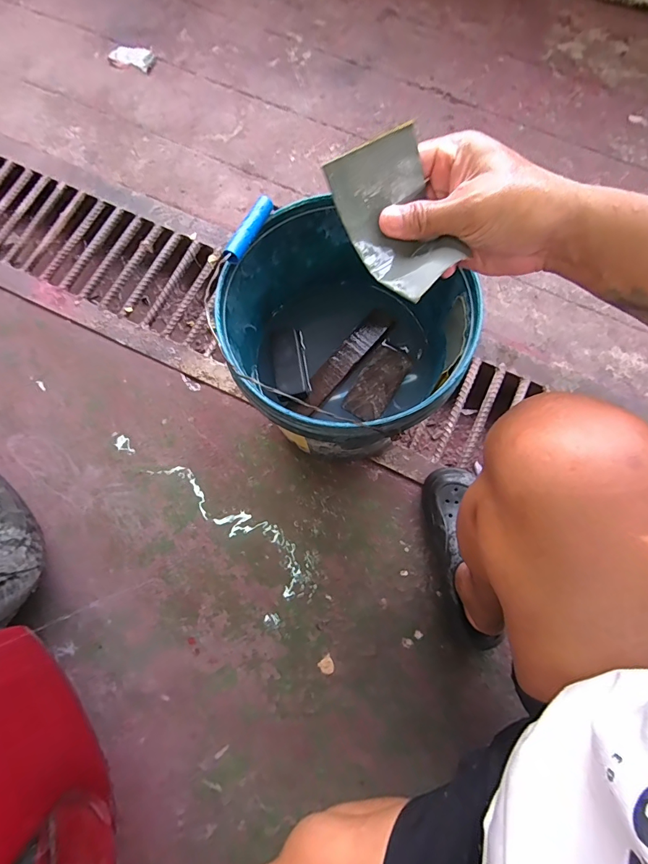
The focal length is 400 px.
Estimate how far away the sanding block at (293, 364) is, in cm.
61.6
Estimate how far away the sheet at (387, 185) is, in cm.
27.7
